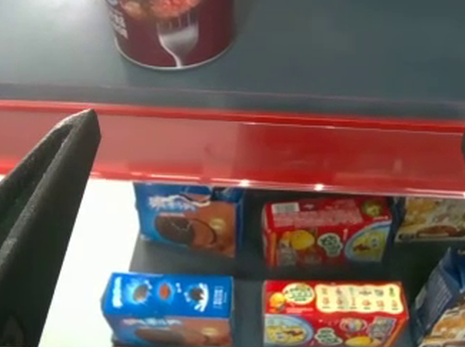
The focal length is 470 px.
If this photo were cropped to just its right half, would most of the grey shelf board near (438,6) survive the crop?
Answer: Yes
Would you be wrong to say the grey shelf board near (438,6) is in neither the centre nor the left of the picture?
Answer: No
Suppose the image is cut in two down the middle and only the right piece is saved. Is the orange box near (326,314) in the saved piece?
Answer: Yes
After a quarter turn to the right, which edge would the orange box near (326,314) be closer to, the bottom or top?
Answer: Bottom
